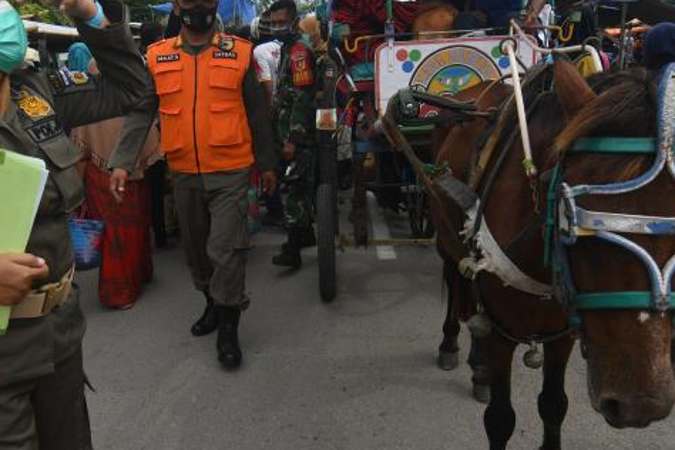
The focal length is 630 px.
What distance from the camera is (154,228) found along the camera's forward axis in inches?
259

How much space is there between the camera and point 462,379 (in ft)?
11.9

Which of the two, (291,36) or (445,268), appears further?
(291,36)

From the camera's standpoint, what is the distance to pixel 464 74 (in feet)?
13.8

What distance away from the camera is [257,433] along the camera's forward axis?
3146 millimetres

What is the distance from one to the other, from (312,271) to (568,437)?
2.96 m

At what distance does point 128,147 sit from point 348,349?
1857mm

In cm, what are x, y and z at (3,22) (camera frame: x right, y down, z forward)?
(-84, -51, 154)

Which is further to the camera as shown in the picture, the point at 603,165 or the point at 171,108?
the point at 171,108

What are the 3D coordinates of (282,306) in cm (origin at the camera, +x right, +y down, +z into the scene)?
(-43, 64, 481)

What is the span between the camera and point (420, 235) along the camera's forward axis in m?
5.06

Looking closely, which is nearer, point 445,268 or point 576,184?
point 576,184

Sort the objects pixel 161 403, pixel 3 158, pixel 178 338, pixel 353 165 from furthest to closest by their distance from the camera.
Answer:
1. pixel 353 165
2. pixel 178 338
3. pixel 161 403
4. pixel 3 158

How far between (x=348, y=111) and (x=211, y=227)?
6.72ft

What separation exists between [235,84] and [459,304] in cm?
184

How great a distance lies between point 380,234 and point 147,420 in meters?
3.75

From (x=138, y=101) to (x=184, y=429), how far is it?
182cm

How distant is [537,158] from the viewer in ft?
6.77

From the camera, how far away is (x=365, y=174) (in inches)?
205

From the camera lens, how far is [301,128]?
5.32 meters

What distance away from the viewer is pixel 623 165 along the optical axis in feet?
5.16

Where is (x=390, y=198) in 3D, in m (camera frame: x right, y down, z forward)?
(0.45, -0.22, 5.55)

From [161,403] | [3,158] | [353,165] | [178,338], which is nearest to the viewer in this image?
[3,158]
